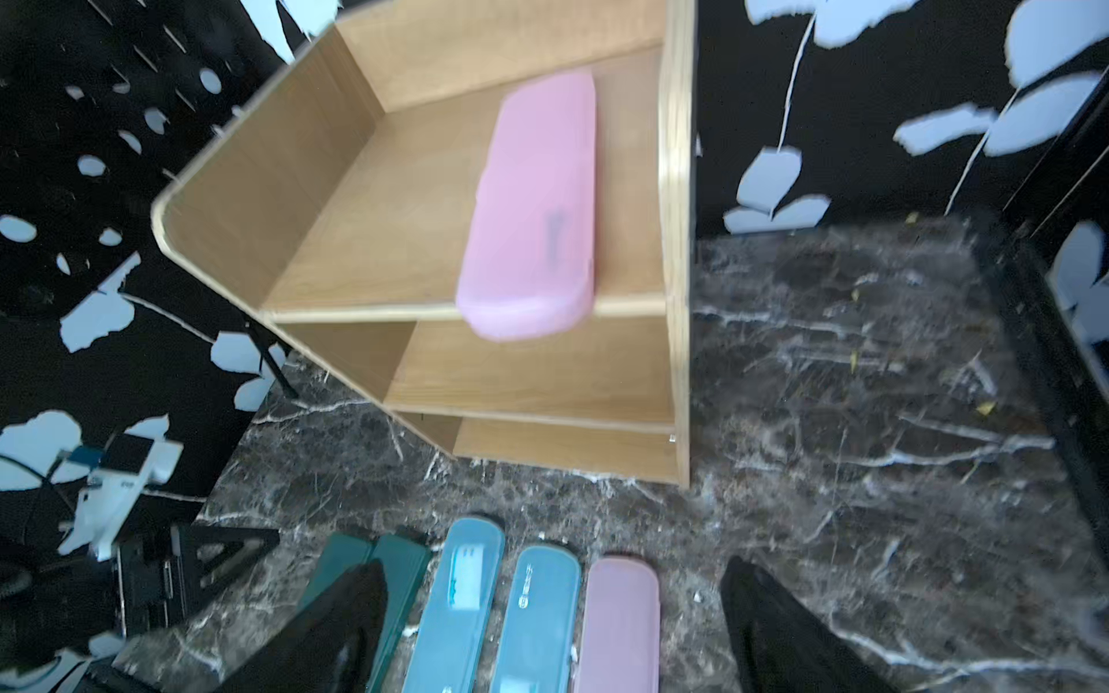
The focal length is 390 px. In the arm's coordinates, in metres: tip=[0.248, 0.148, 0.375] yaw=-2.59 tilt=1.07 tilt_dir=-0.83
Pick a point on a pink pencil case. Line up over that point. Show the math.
Pink pencil case: at (525, 280)
Spot straight below the gripper: (668, 613)
Offset right in the picture ≈ -0.022 m
Offset up in the picture ≈ 0.118 m
Picture right, in the arm's axes = (cos(yaw), sin(yaw)) = (cos(-2.59), sin(-2.59)) = (-0.852, -0.524)
Picture up, in the arm's axes = (-sin(yaw), cos(yaw)) = (0.524, -0.852)
Move = offset right × picture right + offset up × picture up = -0.022 × (-0.852, -0.524) + 0.118 × (0.524, -0.852) = (0.081, -0.089) m
Goal = tip + move = (0.248, 0.148) + (0.081, -0.089) = (0.329, 0.059) m
Length of the move = √(0.081² + (-0.089)²) = 0.120 m
Already lined up (within 0.02 m)? 0.120 ≥ 0.02, so no
